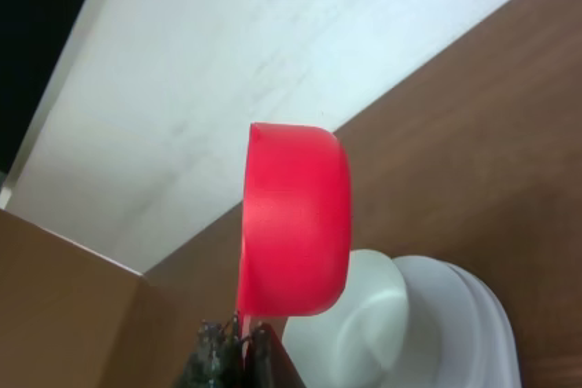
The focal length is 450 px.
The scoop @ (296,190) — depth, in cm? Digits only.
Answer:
9.5
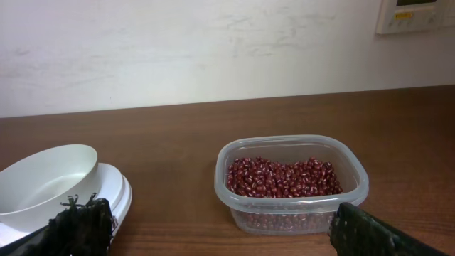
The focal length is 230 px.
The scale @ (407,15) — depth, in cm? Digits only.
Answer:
49.6
